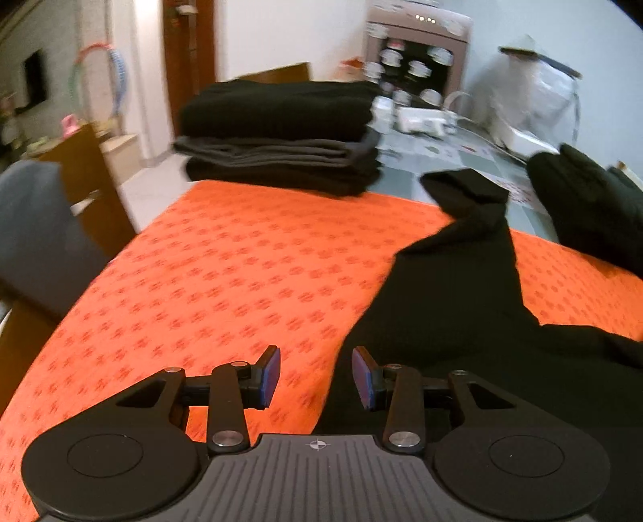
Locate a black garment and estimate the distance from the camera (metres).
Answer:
[461,304], 0.228 metres

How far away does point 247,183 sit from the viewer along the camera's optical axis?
1.293ft

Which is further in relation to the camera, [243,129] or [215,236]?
[243,129]

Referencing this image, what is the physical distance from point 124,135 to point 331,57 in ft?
7.448

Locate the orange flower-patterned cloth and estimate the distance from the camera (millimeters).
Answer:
(240, 264), 279 millimeters

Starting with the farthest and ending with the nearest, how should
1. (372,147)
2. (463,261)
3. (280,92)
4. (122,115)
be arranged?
(122,115) > (372,147) > (280,92) > (463,261)

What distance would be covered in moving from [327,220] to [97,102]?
308.9cm

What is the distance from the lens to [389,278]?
0.248 m

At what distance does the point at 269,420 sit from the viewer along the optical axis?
0.178 m

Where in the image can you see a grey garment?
[36,233]

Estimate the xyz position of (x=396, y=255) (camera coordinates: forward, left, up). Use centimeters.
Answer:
(27.9, -7.4, 2.4)

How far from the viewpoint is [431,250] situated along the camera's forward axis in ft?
0.941

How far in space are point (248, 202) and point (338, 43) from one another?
837mm

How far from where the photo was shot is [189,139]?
38.3 centimetres

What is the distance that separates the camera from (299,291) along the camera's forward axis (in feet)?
0.852

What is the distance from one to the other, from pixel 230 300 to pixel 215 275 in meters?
0.037

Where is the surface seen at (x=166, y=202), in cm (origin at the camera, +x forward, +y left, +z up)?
(184.7, 104.9, 54.1)

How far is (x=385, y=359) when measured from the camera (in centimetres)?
19.7

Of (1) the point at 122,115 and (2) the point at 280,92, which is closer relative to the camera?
(2) the point at 280,92

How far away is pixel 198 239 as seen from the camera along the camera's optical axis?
30.4 centimetres
